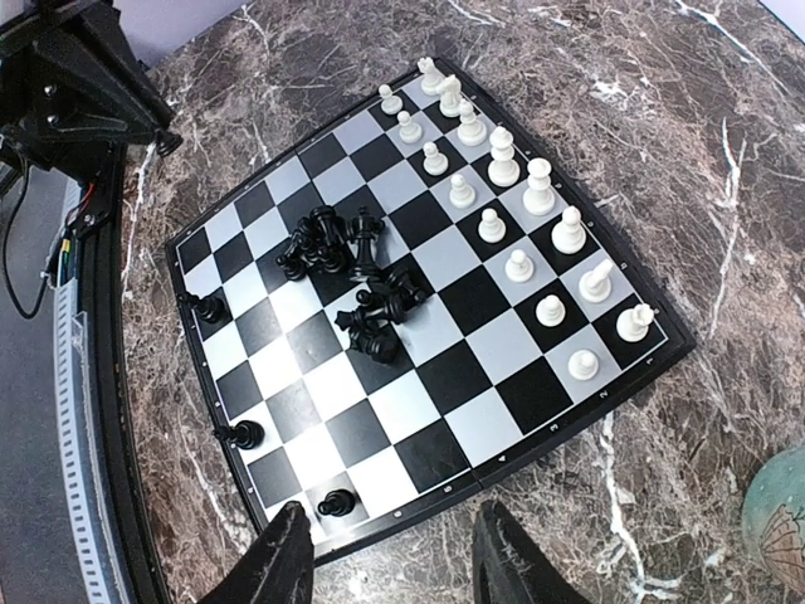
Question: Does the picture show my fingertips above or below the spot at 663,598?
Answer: In the picture, the fingertips are above the spot at 663,598.

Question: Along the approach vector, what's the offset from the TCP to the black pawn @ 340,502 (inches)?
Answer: 3.6 inches from the fingertips.

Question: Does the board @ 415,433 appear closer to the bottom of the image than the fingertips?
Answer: No.

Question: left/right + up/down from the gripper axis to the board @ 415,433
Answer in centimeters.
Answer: The sideways and vertical offset from the gripper's axis to the board @ 415,433 is 1.3 centimeters right and 7.6 centimeters down.

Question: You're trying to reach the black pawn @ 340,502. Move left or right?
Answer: Left, no doubt.

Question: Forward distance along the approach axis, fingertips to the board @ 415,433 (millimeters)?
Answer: Around 114 millimeters to go.

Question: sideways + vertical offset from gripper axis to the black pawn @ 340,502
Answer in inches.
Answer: The gripper should go 1.2 inches left and 4.4 inches down.

